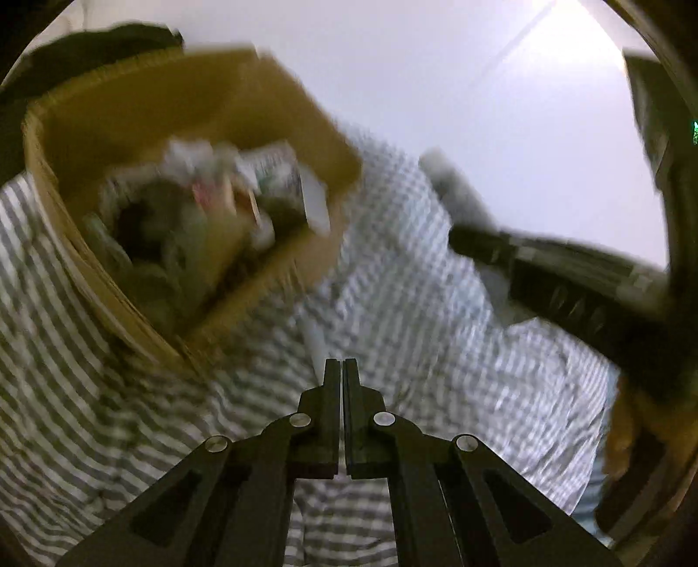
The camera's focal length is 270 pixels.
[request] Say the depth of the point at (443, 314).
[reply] about 390 millimetres
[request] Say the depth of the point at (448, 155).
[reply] about 404 millimetres
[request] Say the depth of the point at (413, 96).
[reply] about 345 millimetres
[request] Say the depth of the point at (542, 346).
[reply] about 368 millimetres
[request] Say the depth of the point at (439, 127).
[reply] about 373 millimetres
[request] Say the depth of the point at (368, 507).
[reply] about 203 millimetres
